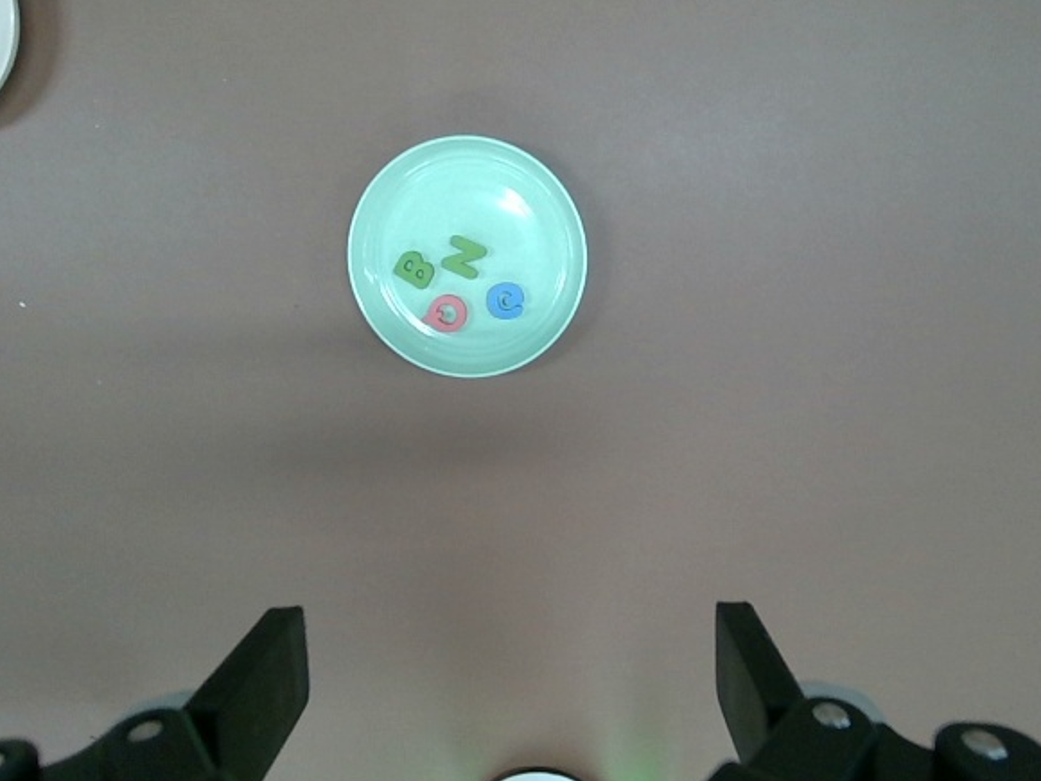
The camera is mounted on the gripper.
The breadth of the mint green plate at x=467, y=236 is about 0.196 metres.
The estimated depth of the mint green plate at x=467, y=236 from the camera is 0.590 metres.
